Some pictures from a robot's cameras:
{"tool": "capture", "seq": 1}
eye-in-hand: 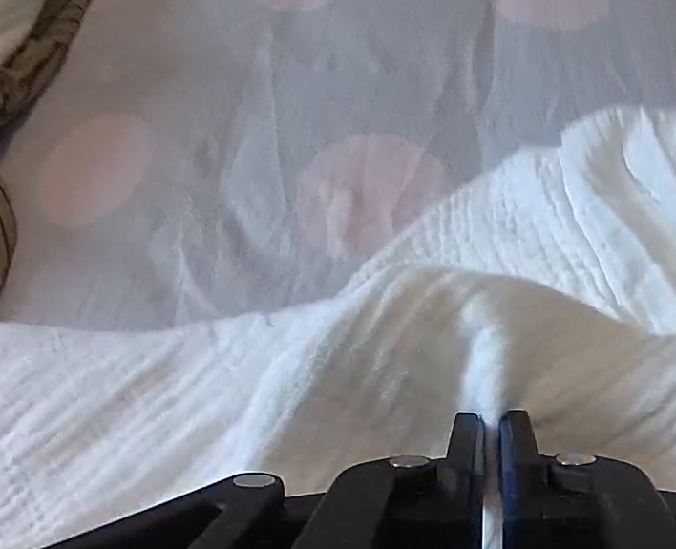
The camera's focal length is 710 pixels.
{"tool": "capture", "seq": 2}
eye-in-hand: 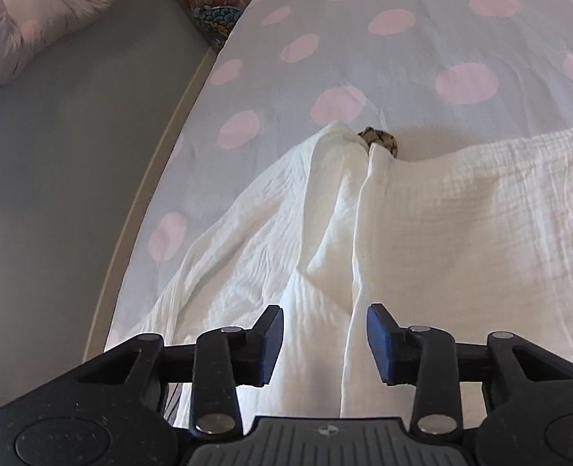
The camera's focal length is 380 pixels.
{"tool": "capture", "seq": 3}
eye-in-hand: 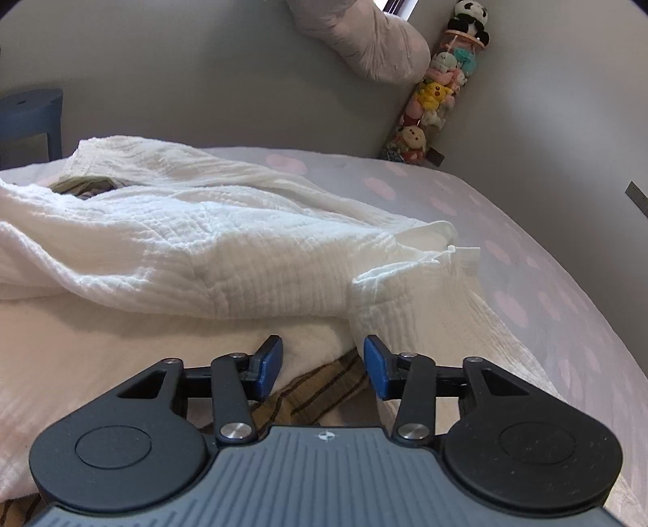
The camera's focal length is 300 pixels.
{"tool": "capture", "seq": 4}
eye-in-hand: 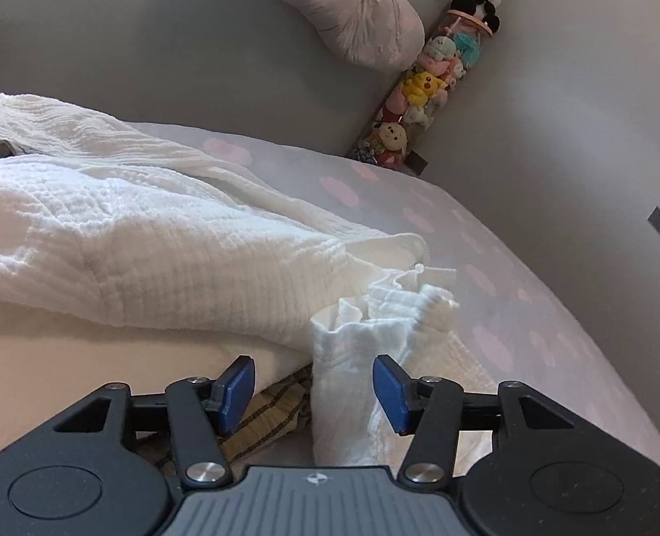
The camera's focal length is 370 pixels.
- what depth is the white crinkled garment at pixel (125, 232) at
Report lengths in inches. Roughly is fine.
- The depth is 5 in.
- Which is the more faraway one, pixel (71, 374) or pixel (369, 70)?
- It's pixel (369, 70).
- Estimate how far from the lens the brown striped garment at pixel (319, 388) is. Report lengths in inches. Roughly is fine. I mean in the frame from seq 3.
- 6 in.
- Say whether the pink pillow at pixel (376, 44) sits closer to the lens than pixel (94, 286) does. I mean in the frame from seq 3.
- no
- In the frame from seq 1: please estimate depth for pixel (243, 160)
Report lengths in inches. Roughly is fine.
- Estimated at 13 in.
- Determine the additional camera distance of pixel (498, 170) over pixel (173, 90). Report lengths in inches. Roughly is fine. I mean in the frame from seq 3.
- Pixel (498, 170) is 27 in farther back.
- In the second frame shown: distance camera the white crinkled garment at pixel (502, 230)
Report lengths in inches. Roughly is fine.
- I'd estimate 10 in.
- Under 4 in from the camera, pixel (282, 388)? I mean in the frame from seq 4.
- no
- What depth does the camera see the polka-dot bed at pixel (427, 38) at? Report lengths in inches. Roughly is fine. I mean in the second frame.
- I'd say 17 in.
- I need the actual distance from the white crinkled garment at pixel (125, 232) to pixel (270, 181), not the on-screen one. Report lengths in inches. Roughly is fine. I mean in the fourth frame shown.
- Around 13 in, point to point.
